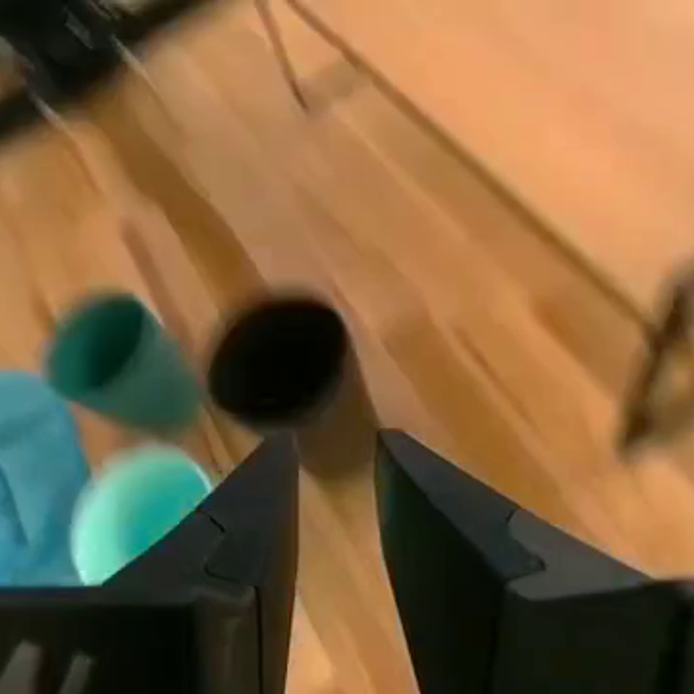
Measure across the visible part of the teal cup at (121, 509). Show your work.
Actual size ≈ 8.1 cm
Endpoints: (71, 550), (187, 457)
Size in the image = √((187 − 71)² + (550 − 457)²) = 149 px
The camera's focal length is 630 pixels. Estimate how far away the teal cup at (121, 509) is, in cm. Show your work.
Depth = focal length × actual size / size in the image = 630 × 8.1 / 149 = 34.2 cm
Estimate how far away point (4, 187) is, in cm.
67.3
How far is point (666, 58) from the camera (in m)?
0.301
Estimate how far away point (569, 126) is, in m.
0.301
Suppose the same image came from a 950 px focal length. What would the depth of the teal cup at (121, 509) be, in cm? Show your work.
Depth = focal length × actual size / size in the image = 950 × 8.1 / 149 = 51.6 cm
